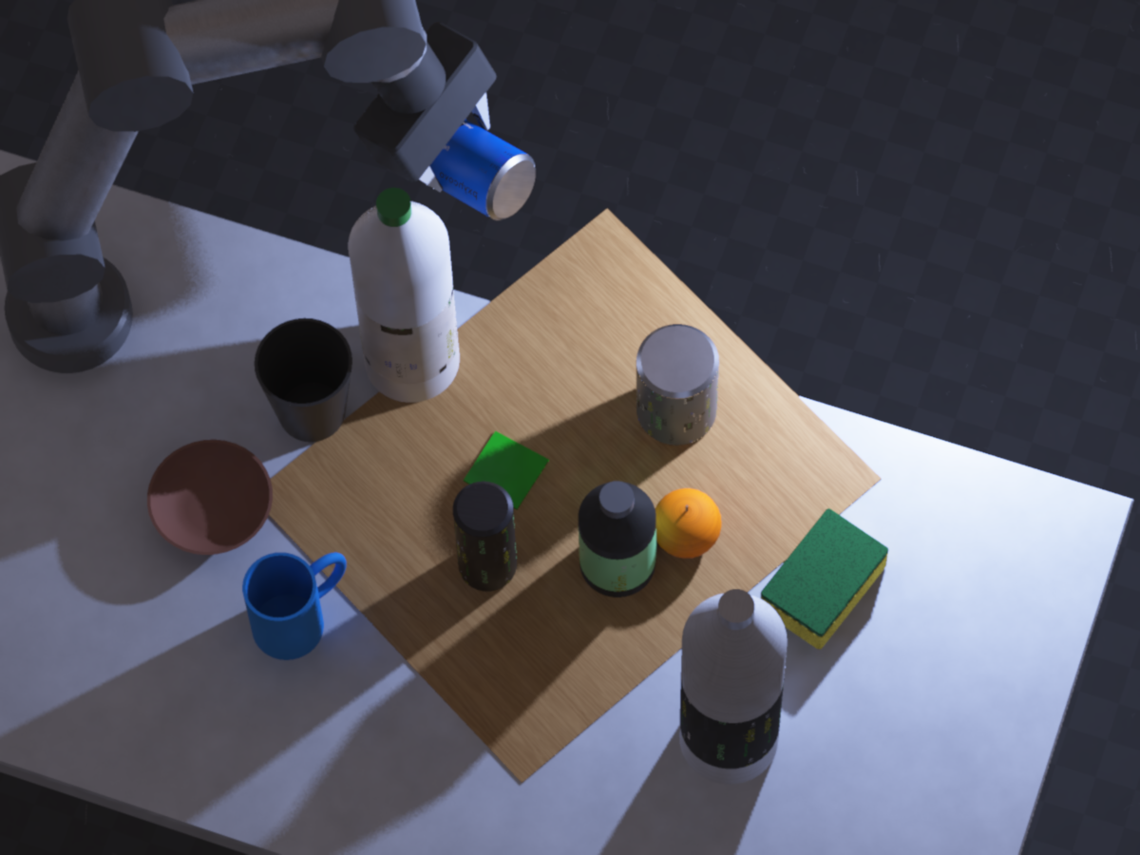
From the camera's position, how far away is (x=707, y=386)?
3.669 m

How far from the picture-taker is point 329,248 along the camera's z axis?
454.4cm

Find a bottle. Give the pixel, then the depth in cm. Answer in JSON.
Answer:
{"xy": [405, 298], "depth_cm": 358.9}

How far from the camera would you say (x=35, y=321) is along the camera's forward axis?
12.425 feet

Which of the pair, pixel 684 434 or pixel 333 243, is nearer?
pixel 684 434

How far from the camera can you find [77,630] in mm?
3697

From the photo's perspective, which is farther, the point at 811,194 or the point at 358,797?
the point at 811,194

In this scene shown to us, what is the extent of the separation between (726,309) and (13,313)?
3.247 ft

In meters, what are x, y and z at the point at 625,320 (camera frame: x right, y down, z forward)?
(0.052, -0.099, 3.815)

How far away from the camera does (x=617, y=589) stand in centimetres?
368.3

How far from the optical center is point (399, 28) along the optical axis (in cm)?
344.1

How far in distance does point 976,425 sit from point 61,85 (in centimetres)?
109.9

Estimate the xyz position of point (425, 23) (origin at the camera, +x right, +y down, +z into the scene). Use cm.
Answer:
(-16.4, -45.8, 466.1)

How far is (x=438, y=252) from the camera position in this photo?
3.575m

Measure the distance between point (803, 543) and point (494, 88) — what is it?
1103 millimetres

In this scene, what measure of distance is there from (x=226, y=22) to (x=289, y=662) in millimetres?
607

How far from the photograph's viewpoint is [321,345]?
3.732 meters

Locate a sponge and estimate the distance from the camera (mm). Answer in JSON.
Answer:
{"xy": [825, 578], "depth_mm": 3664}
